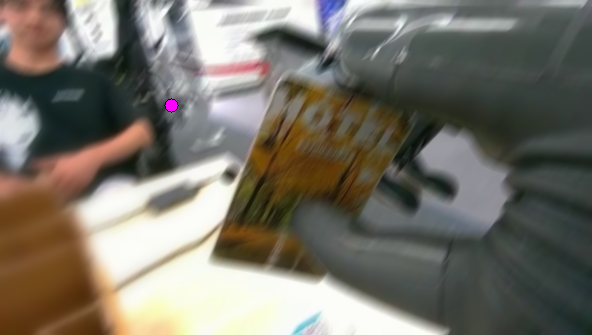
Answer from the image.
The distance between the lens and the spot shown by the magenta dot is 2.27 meters.
